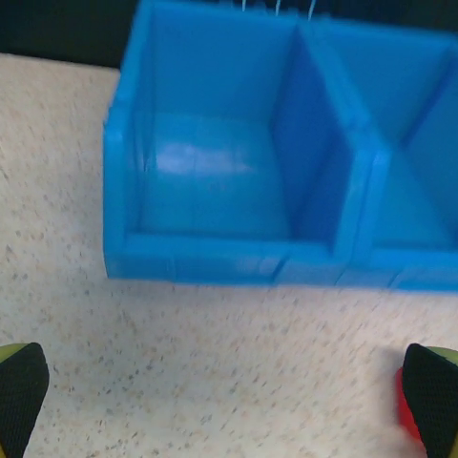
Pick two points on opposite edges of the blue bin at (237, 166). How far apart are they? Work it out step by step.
Actual span ≈ 14.9 cm
Opposite edges: (104, 137), (368, 152)
Span in the image = sqrt((368 - 104)^2 + (152 - 137)^2) = 264 px
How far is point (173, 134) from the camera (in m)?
0.378
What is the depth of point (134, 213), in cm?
24.9
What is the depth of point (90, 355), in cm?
23.1
